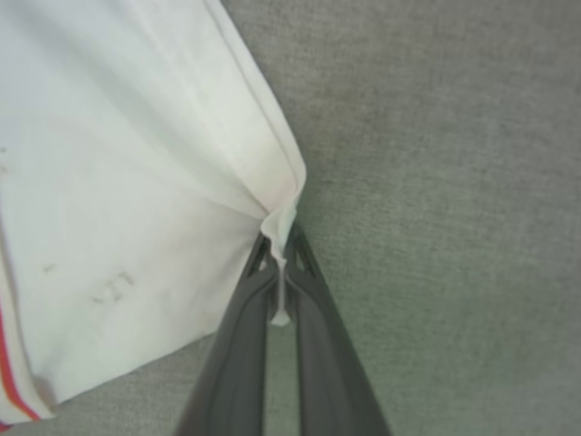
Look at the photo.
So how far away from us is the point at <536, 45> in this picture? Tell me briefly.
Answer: Along the camera's viewing axis, the point at <536, 45> is 9.0cm out.
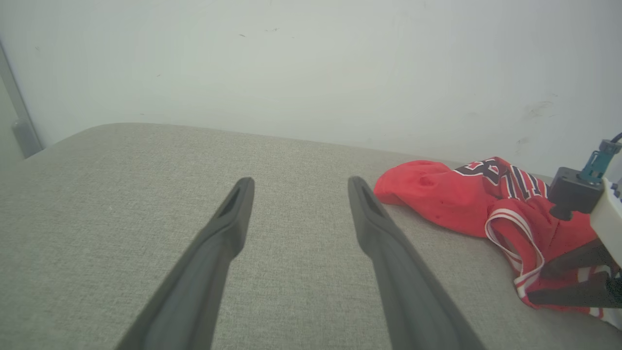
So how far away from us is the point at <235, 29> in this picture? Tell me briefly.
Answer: Along the camera's viewing axis, the point at <235, 29> is 54.4cm out.
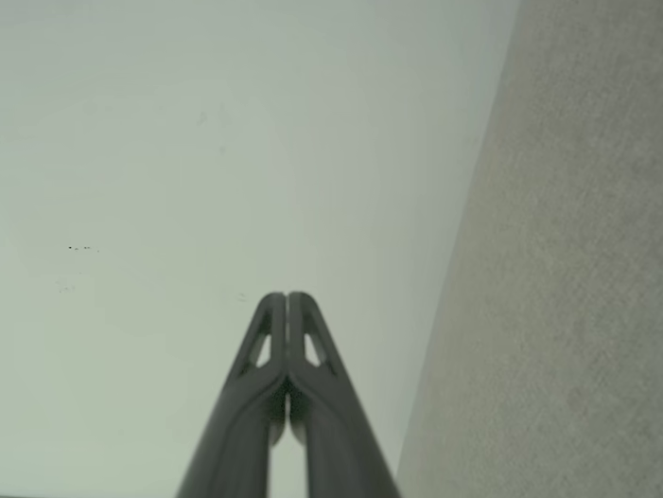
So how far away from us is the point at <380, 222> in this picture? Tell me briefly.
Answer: Along the camera's viewing axis, the point at <380, 222> is 67.9cm out.
